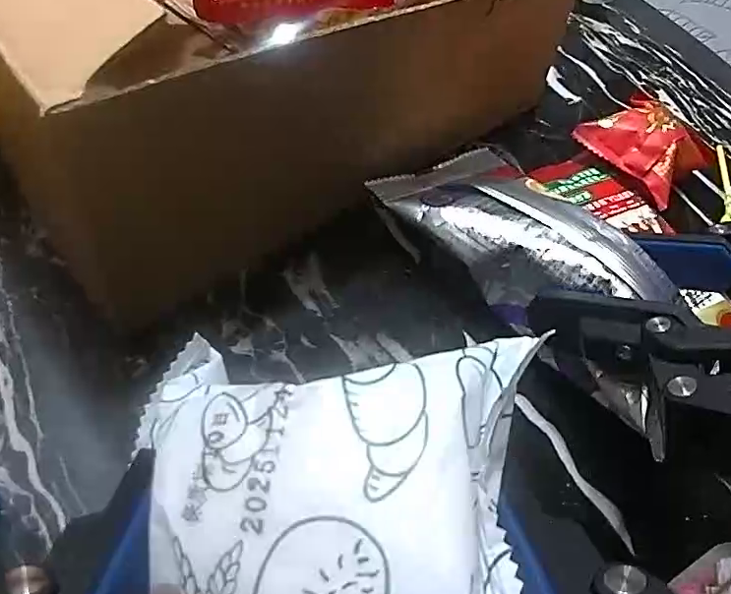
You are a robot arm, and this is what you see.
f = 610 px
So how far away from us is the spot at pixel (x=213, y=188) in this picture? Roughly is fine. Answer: Roughly 16cm.
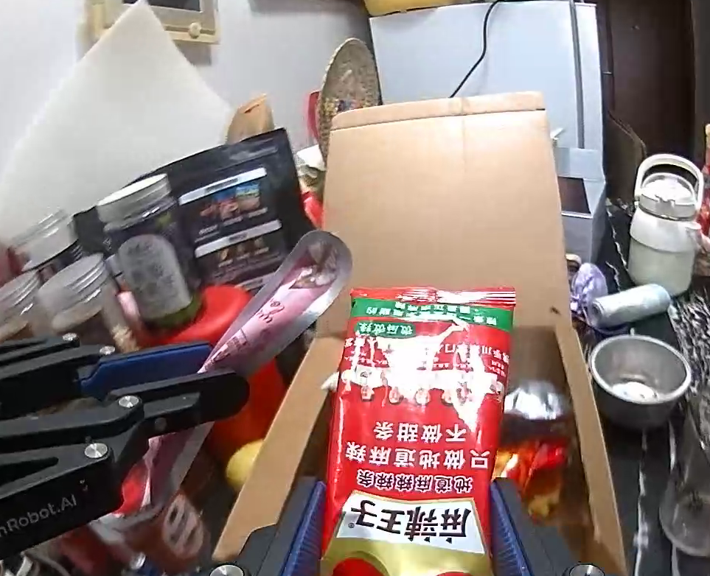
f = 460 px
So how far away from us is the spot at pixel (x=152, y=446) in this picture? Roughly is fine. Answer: Roughly 15cm.
